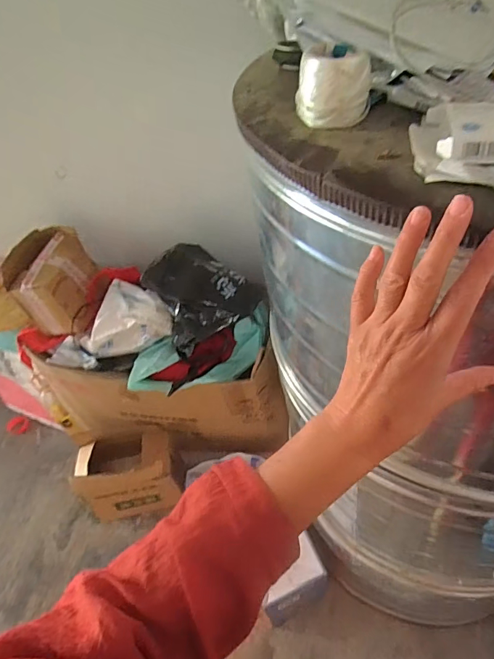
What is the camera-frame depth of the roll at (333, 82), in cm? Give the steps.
Edges: (333, 46), (333, 129)
Physical size across the line of sight ≈ 8.1 cm
Size in pixels = 129 - 46 = 83 px
Focal length ≈ 420 px
Distance from the camera = focal length × physical size / size in pixels = 420 × 8.1 / 83 = 41.0 cm
